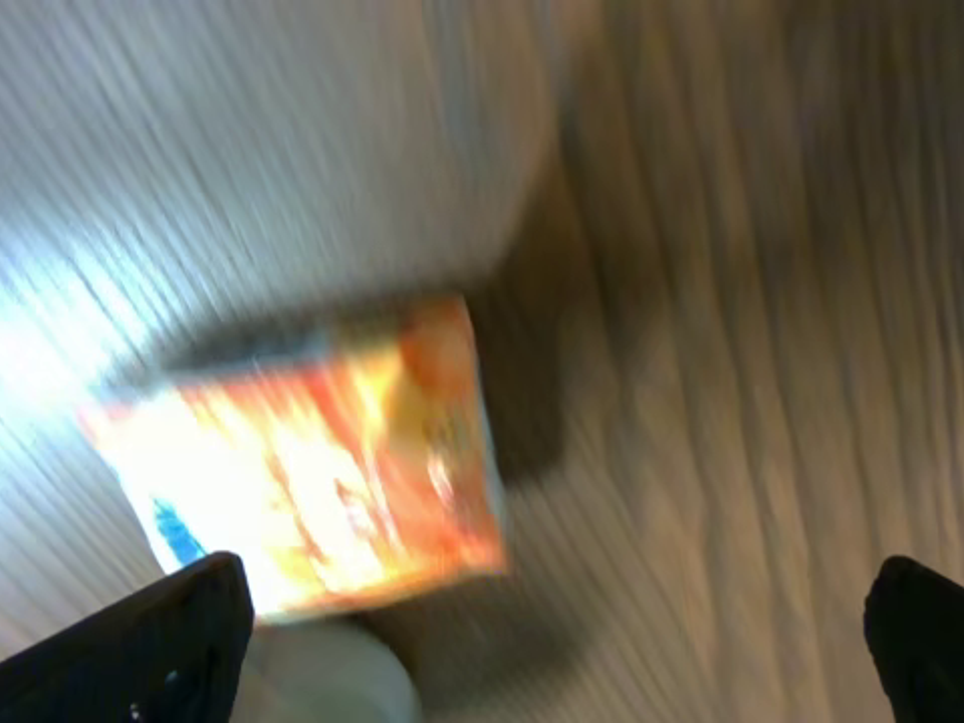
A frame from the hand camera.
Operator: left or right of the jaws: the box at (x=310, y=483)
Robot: left
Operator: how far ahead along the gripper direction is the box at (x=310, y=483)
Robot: ~3.2 centimeters
